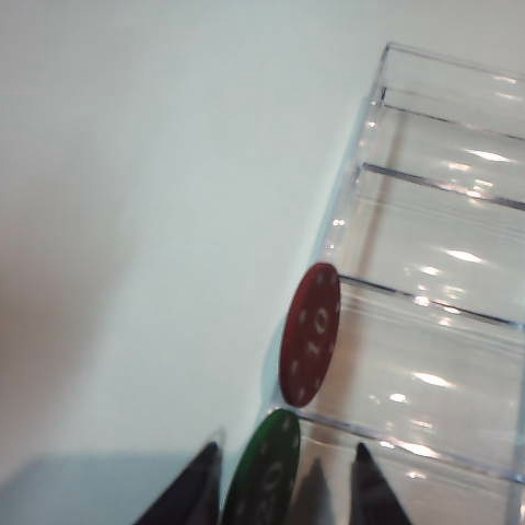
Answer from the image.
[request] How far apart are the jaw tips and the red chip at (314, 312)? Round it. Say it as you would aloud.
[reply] Four centimetres.
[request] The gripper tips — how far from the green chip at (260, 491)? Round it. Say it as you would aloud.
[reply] Two centimetres.
